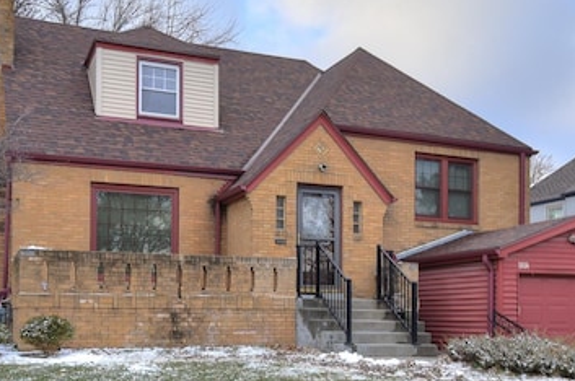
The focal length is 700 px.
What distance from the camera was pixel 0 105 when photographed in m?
16.9

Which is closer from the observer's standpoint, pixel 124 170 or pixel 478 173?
pixel 124 170

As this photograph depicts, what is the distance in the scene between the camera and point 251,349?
39.5 ft

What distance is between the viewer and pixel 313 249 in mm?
14963

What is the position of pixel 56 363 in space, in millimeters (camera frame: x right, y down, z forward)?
(-3251, 2440, 9703)

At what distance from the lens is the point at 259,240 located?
14.3m

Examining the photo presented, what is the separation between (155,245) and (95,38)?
5.58 meters

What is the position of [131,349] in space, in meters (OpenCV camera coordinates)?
(-2.65, 2.69, 11.70)

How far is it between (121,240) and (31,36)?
682 cm

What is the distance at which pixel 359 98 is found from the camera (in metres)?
17.9

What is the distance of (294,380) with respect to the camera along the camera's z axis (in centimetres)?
866

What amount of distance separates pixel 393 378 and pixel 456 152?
9.68 meters

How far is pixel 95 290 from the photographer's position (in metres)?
11.9

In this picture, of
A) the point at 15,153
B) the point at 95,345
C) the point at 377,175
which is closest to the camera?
the point at 95,345

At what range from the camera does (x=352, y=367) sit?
34.0ft

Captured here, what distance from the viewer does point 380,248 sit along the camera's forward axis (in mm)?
15065

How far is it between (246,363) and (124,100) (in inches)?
338

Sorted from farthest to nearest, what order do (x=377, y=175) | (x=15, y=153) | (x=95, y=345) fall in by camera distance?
(x=377, y=175), (x=15, y=153), (x=95, y=345)

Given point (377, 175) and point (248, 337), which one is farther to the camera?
point (377, 175)

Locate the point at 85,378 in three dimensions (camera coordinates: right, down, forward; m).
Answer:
(-2.47, 2.30, 8.42)

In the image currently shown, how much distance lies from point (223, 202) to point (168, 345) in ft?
14.7

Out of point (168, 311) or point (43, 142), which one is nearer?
point (168, 311)

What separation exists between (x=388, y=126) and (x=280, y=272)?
5799mm
